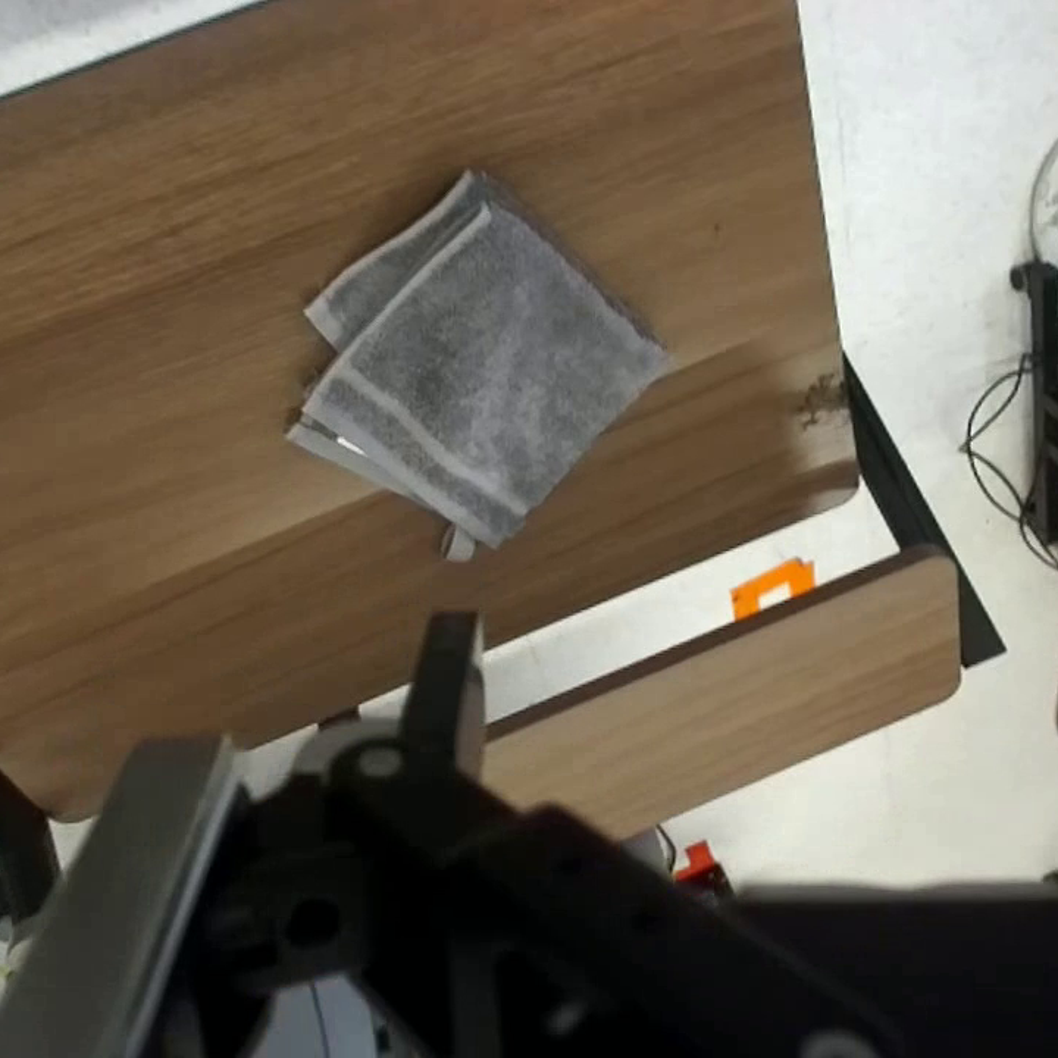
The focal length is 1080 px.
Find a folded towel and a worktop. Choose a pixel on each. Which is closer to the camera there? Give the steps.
Folded towel: pixel (501, 360), depth ≈ 64.0 cm
Worktop: pixel (24, 382), depth ≈ 58.1 cm
Compare the depths: 58.1 < 64.0
Closer: worktop
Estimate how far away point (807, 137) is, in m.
0.619
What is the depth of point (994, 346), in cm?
164.8
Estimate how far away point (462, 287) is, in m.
0.608
